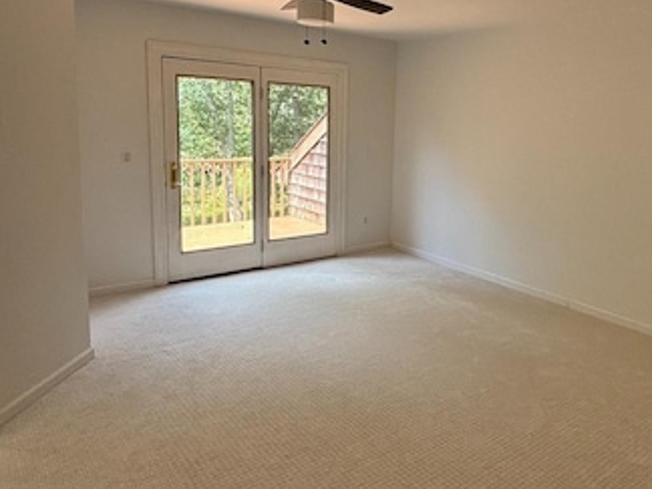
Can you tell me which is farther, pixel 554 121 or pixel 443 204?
pixel 443 204

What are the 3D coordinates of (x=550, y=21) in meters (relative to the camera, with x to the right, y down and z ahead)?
(1.80, -1.79, 3.77)

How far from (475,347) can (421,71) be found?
3.04m

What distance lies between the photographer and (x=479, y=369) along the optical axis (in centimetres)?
310

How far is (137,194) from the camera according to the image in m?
4.51

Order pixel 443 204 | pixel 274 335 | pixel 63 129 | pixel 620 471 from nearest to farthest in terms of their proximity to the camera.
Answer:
1. pixel 620 471
2. pixel 63 129
3. pixel 274 335
4. pixel 443 204

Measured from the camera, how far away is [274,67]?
4.79 metres

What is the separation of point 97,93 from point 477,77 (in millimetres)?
3184

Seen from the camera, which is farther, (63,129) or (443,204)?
(443,204)

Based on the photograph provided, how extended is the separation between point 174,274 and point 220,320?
1.08 metres

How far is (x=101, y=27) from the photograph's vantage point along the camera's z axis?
4066mm

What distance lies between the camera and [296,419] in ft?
8.82

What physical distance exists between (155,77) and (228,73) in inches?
24.1

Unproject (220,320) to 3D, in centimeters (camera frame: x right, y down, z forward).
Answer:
(-71, 52, 395)

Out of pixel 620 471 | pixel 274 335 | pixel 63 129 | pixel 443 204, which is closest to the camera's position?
pixel 620 471

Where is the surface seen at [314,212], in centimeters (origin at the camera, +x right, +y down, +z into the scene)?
(-7, -37, 553)

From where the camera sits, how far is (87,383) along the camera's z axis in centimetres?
312

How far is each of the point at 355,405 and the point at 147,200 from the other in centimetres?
268

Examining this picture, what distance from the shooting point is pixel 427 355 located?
3.31m

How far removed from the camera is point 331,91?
5.17 metres

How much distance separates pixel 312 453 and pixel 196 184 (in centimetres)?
303

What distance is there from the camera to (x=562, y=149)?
3.91 metres

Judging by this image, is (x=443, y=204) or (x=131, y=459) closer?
(x=131, y=459)
